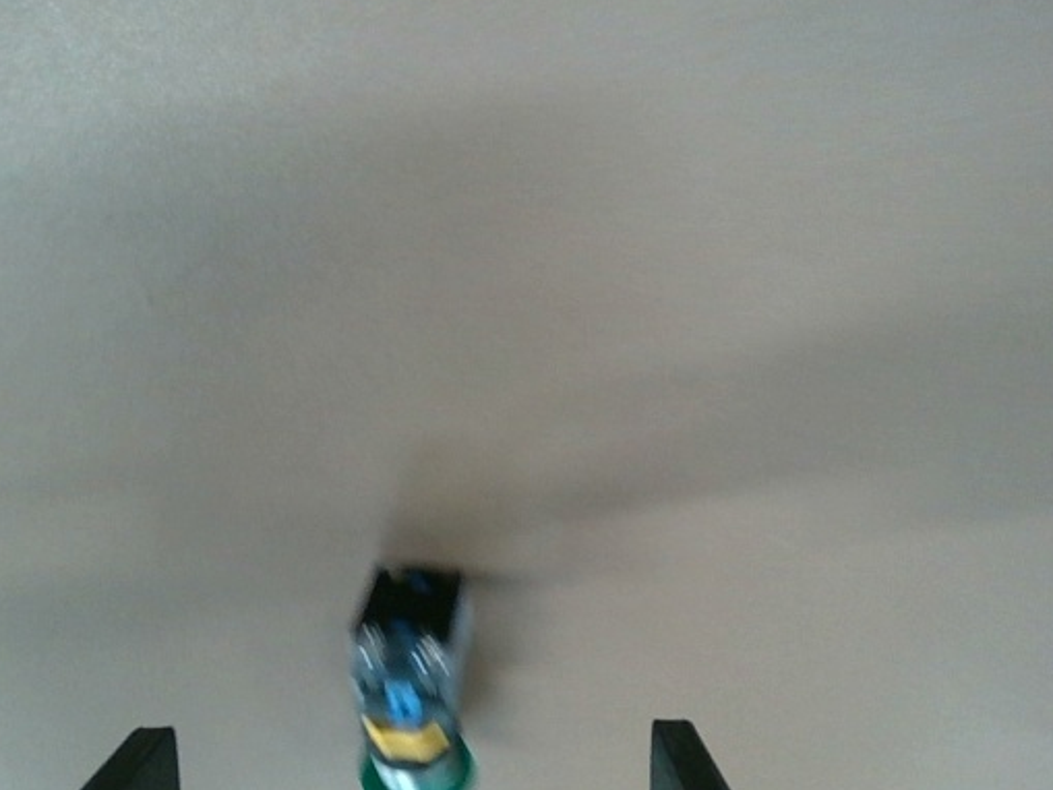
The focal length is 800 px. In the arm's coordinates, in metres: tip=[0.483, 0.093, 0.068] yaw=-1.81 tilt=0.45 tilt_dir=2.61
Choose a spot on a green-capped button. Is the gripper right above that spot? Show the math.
Green-capped button: pixel (412, 689)
Where the gripper would land: (470, 518)
Offset right in the picture ≈ -0.012 m
Offset up in the picture ≈ -0.033 m
Picture right, in the arm's axes = (cos(yaw), sin(yaw)) = (cos(-1.81), sin(-1.81)) = (-0.237, -0.972)
Picture up, in the arm's axes = (-sin(yaw), cos(yaw)) = (0.972, -0.237)
Move = offset right · picture right + offset up · picture up = -0.012 · (-0.237, -0.972) + (-0.033) · (0.972, -0.237) = (-0.029, 0.019) m
Goal = tip + move = (0.483, 0.093) + (-0.029, 0.019) = (0.454, 0.112) m
Length of the move = √((-0.029)² + 0.019²) = 0.035 m
Lined up (within 0.02 m)? 0.035 ≥ 0.02, so no
